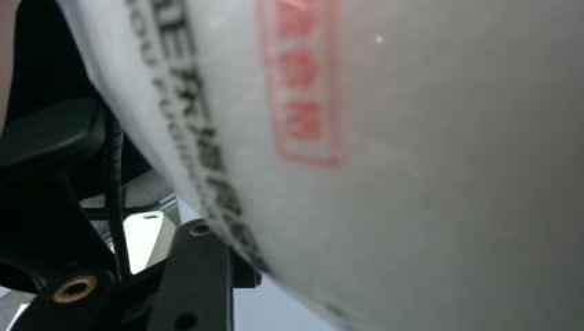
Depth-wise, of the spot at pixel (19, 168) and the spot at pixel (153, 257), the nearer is the spot at pixel (19, 168).
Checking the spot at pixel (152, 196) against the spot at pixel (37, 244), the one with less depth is the spot at pixel (37, 244).
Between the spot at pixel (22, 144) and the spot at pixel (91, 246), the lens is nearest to the spot at pixel (22, 144).
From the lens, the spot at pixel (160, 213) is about 114.6 centimetres away.
